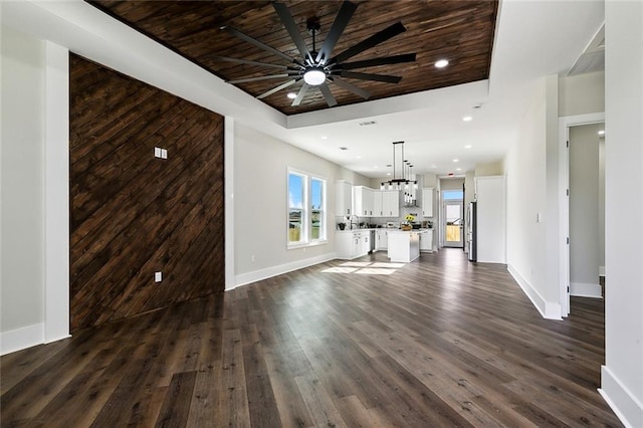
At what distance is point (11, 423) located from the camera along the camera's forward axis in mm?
1824

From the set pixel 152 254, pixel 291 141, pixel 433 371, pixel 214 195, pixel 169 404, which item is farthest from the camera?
pixel 291 141

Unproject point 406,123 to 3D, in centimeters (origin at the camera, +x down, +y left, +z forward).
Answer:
(-160, -150, 560)

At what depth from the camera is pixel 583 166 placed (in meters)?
4.81

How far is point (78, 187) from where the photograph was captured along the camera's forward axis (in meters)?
3.38

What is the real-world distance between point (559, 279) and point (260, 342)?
3530 mm

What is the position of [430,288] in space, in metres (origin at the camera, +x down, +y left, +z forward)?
(1.25, -1.83, 5.32)

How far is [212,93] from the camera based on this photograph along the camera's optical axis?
14.5ft

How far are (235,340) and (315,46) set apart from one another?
10.9 ft

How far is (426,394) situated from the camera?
212cm

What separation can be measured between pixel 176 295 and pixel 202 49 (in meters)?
3.26

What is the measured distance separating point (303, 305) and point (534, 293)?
3191 millimetres

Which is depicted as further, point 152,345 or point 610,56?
point 152,345

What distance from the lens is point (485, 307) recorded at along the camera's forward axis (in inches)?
164

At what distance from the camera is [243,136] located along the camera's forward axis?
19.3 ft

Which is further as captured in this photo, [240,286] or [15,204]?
[240,286]

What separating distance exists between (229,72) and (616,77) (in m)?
4.04

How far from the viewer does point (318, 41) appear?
3.58 meters

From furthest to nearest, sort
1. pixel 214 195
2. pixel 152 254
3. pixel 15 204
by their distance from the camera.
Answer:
pixel 214 195, pixel 152 254, pixel 15 204

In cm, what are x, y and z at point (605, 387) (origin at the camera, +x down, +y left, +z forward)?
(115, -188, 210)

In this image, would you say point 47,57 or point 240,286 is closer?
point 47,57

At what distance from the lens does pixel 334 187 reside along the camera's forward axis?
9500 mm

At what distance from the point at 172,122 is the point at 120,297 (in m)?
2.41
